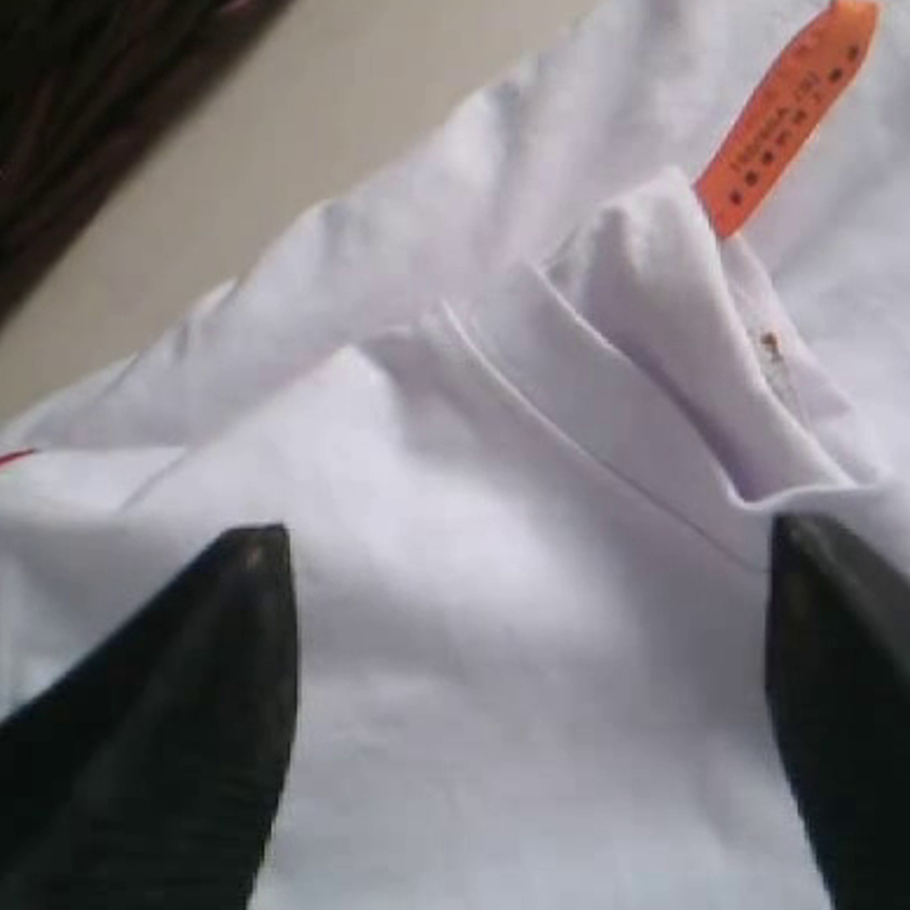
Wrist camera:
Question: Forward distance along the approach axis, fingertips to the T-shirt at [473, 581] (metres)? Answer in a sentence.
Answer: Projected onto the approach axis, the distance from the fingertips to the T-shirt at [473, 581] comes to 0.070 meters.

Question: Would the tool's pointing direction hit within 0.02 meters of the T-shirt at [473, 581]?
Answer: No

